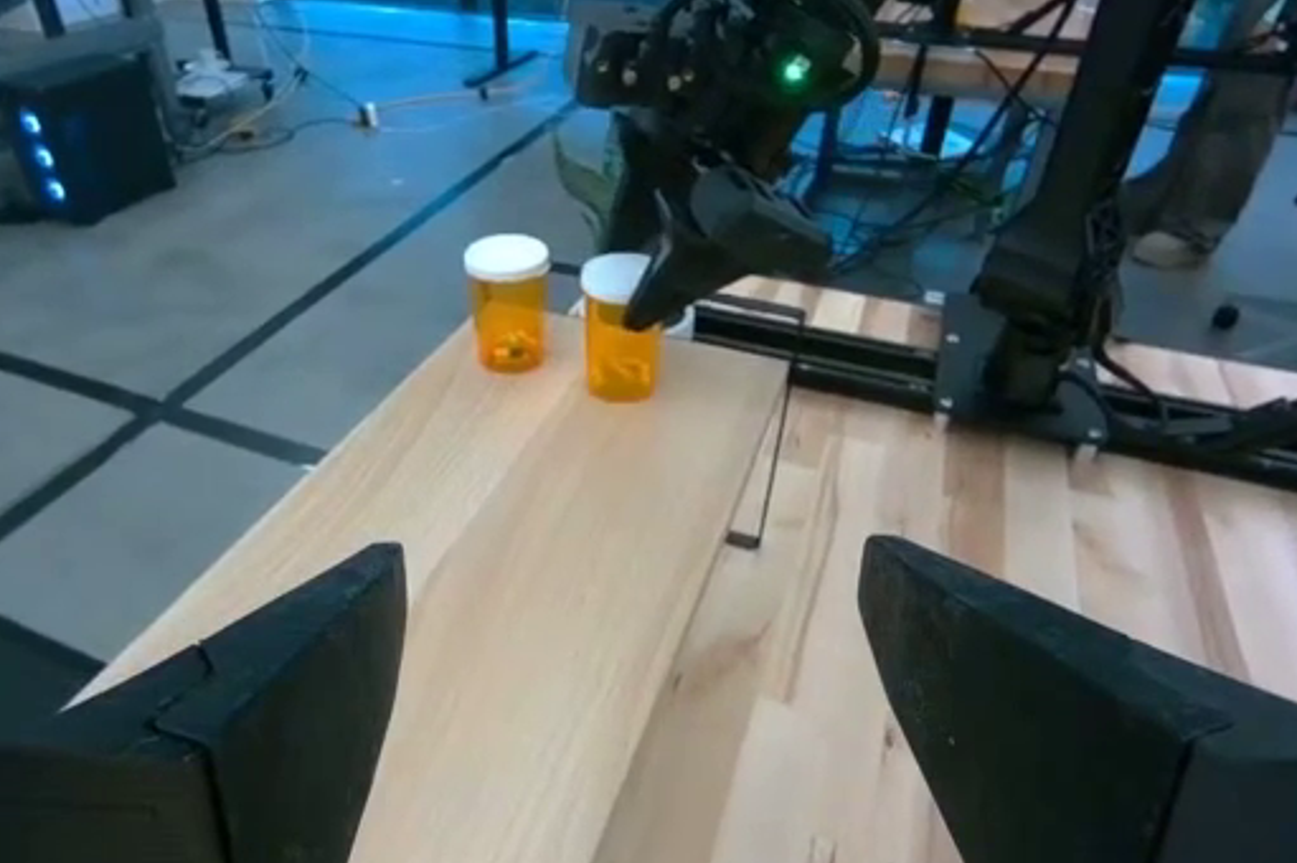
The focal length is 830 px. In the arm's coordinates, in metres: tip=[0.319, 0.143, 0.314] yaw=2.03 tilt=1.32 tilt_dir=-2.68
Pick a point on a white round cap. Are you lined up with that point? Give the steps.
White round cap: pixel (612, 272)
Where the gripper would land, going straight down: below the picture
Error right in the picture ≈ 0.017 m
Error up in the picture ≈ 0.312 m
Picture right, in the arm's axes = (cos(yaw), sin(yaw)) = (cos(2.03), sin(2.03)) = (-0.443, 0.896)
Picture up, in the arm's axes = (-sin(yaw), cos(yaw)) = (-0.896, -0.443)
Move = error right × picture right + error up × picture up = 0.017 × (-0.443, 0.896) + 0.312 × (-0.896, -0.443) = (-0.287, -0.123) m
New position = tip + move = (0.319, 0.143) + (-0.287, -0.123) = (0.032, 0.020) m
Length of the move = √((-0.287)² + (-0.123)²) = 0.312 m
Lined up (within 0.02 m)? 0.312 ≥ 0.02, so no
